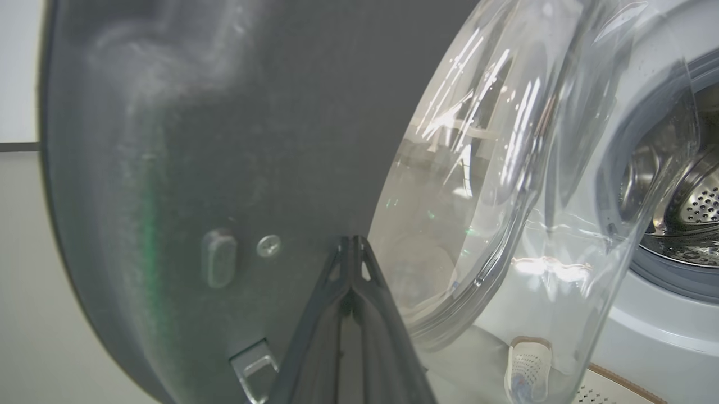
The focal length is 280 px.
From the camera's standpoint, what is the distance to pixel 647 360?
39.1 cm

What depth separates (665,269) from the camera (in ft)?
1.146

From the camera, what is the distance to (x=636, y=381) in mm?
410

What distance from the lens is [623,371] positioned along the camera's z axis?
41.6 cm

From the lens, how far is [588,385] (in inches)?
16.60
